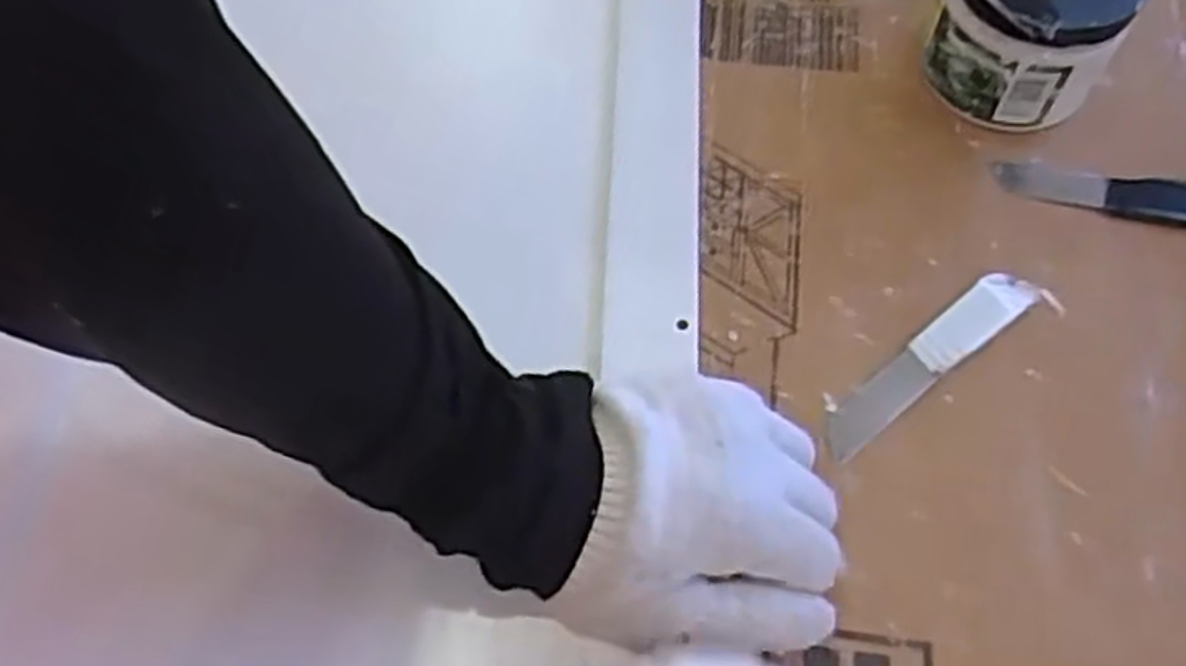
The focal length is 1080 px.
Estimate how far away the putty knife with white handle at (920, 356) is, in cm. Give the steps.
Edges: (826, 446), (1023, 280)
Real size ≈ 10.8 cm
Size in the image = √((1023 − 826)² + (446 − 280)²) = 258 px
Distance = focal length × real size / size in the image = 1080 × 10.8 / 258 = 45.2 cm
